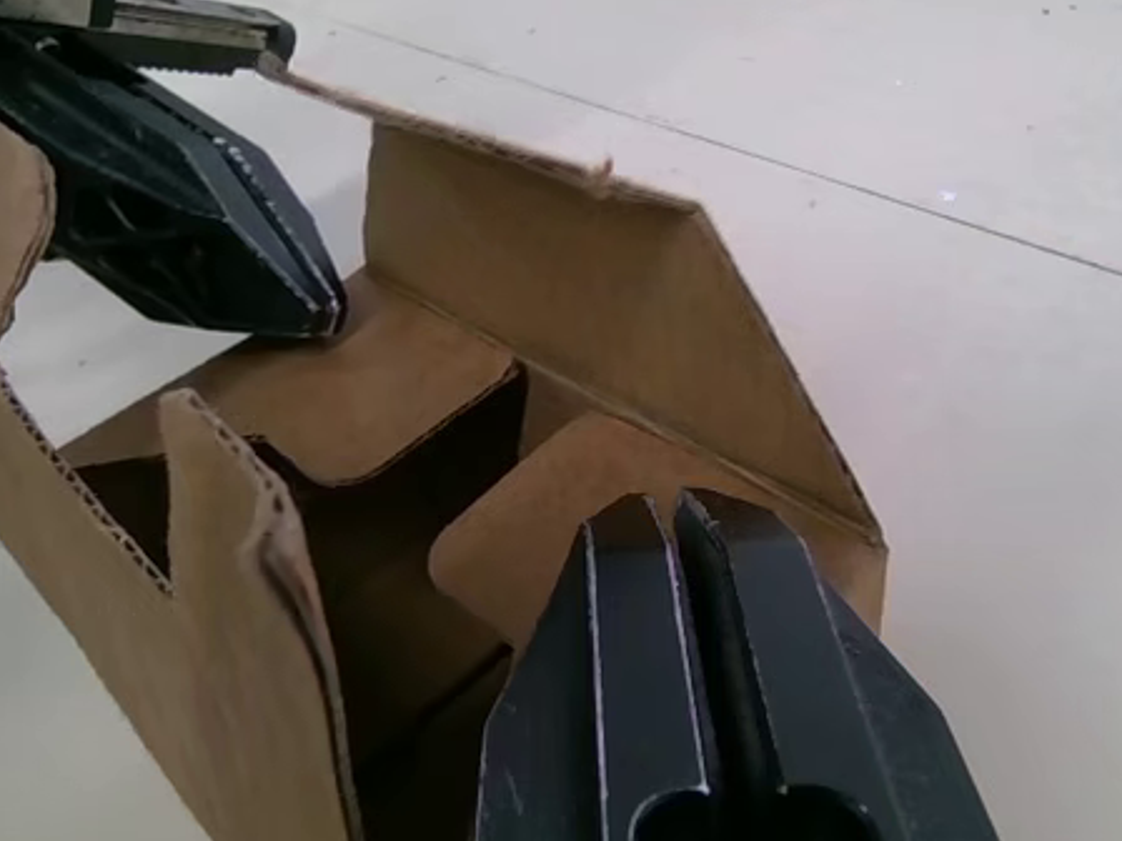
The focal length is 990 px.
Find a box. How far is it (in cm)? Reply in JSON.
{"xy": [544, 321], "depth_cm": 13.4}
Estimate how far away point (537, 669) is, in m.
0.071
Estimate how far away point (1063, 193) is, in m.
0.248
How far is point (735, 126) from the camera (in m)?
0.303
